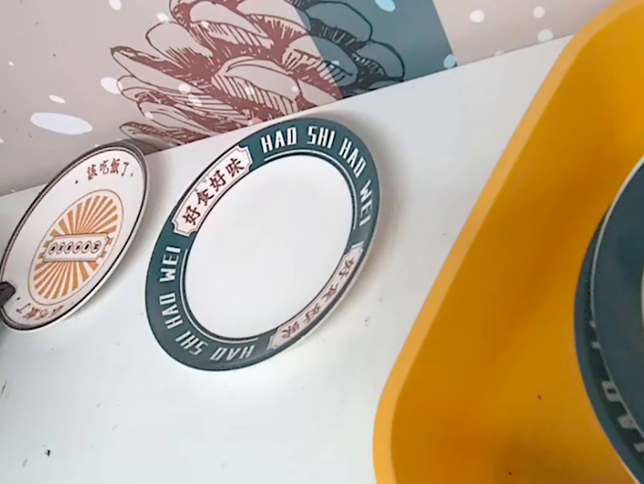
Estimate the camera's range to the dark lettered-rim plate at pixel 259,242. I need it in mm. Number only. 425
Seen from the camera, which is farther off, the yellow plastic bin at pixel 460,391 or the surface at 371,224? surface at 371,224
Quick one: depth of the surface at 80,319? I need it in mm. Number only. 489
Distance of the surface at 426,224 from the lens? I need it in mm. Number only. 372
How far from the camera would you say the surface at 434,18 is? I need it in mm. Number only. 425
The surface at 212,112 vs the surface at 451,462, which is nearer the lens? surface at 451,462
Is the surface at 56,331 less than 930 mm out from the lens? yes
